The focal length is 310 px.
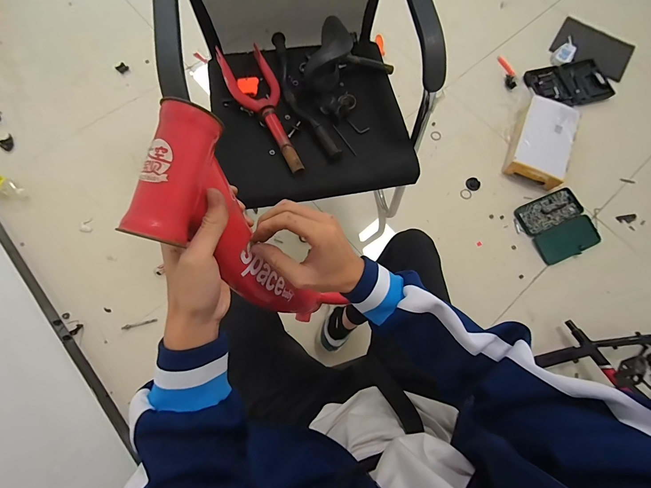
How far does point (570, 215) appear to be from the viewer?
3.865 feet

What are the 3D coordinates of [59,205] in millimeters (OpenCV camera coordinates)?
(-949, -139, 1107)

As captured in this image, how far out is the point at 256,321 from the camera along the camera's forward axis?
0.56 m

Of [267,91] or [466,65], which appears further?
[466,65]

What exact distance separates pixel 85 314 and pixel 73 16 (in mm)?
1409

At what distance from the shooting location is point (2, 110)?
1283mm

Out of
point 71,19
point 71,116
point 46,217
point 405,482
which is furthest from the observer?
point 71,19

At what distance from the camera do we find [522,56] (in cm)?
139.1

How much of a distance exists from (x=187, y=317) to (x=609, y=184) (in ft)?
5.21

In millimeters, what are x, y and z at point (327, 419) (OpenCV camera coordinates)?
(3, 272, 482)

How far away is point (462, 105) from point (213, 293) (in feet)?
4.62

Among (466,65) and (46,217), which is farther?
(466,65)

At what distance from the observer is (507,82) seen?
1357 mm

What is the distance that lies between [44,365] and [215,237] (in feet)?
3.23

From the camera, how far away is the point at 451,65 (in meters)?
1.36

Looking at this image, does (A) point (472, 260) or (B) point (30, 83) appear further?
(B) point (30, 83)

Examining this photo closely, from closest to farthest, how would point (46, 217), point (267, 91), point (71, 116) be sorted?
point (267, 91) < point (46, 217) < point (71, 116)

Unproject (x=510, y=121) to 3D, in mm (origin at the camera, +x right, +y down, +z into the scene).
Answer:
(767, -510, 1288)

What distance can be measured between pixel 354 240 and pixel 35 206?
1.28m

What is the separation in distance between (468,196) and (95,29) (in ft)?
5.95

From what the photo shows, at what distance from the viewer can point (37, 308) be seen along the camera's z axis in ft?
3.24

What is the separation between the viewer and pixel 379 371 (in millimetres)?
548

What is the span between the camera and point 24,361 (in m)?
0.82
